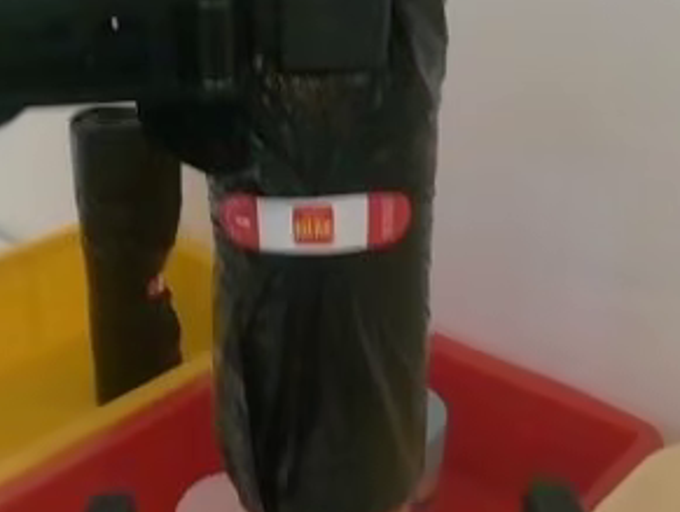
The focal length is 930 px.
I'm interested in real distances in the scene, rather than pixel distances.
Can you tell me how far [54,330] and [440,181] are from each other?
0.256 m

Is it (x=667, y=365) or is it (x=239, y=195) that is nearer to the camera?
(x=239, y=195)

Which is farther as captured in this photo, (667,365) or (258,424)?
(667,365)

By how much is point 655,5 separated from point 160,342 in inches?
11.26

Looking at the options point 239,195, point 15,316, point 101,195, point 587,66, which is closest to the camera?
point 239,195

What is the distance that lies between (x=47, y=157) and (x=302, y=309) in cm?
51.6

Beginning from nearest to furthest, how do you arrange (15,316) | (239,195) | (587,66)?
1. (239,195)
2. (587,66)
3. (15,316)

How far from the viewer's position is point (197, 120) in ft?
0.527

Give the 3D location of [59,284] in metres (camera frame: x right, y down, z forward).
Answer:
(-0.169, 0.017, 0.547)

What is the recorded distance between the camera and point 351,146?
0.164 metres

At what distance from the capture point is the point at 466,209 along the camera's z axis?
449mm

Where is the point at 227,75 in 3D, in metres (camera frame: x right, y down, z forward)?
(-0.018, -0.028, 0.146)

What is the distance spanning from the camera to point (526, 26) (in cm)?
40.5

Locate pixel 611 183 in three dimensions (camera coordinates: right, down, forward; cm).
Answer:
(11.5, -3.0, 40.3)

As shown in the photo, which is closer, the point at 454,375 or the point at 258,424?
the point at 258,424

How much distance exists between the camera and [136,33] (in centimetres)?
13.9

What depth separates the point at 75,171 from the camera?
44.4 centimetres

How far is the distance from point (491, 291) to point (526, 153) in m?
0.071

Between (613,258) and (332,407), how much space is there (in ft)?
0.855

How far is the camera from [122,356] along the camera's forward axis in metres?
0.481

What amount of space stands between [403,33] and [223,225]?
49 mm

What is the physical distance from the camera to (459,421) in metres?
0.453

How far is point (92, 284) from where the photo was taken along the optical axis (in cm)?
46.9
